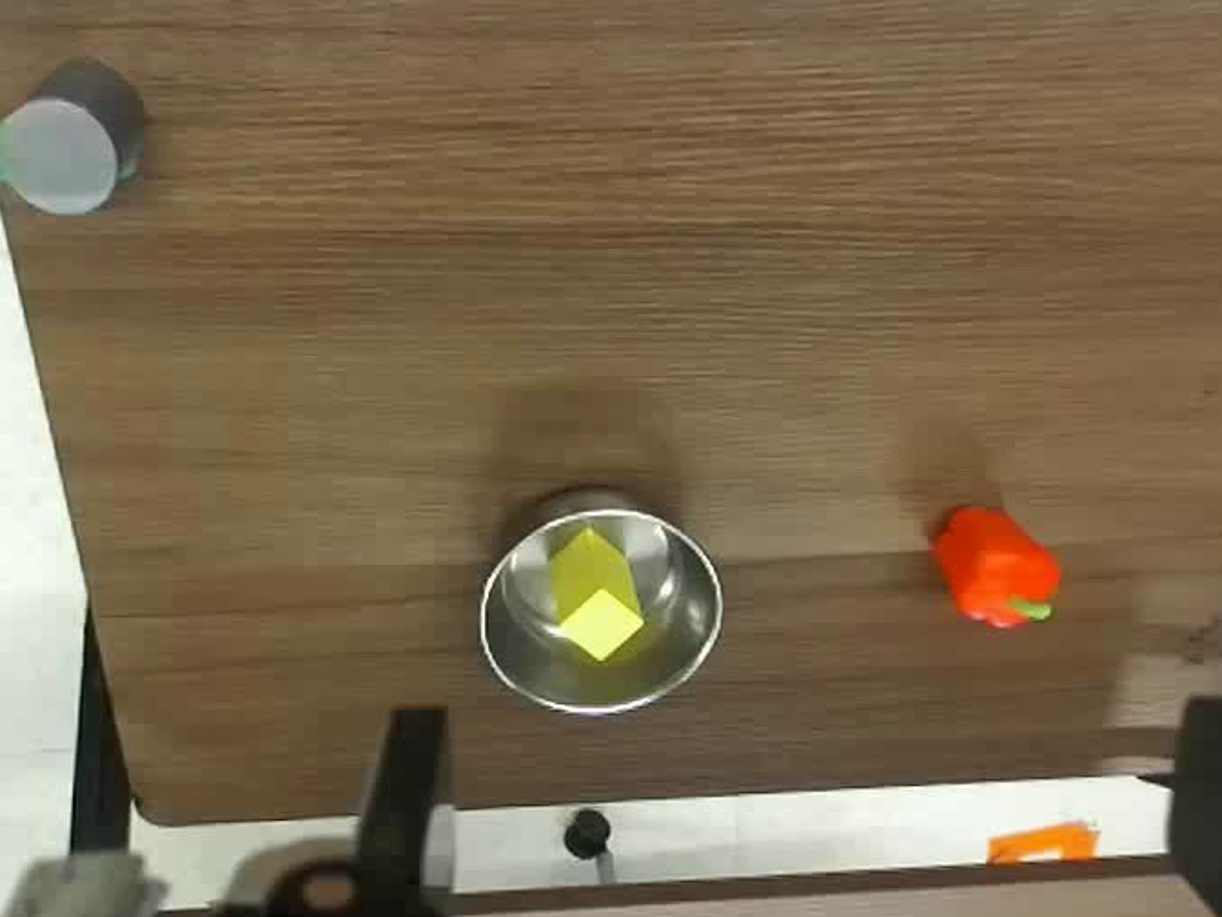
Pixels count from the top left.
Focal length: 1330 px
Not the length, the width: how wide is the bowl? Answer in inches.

approx. 5.0 inches

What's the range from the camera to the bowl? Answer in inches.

approx. 27.8 inches

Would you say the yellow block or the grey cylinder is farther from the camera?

the yellow block

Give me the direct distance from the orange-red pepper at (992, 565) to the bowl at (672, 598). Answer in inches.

approx. 6.4 inches

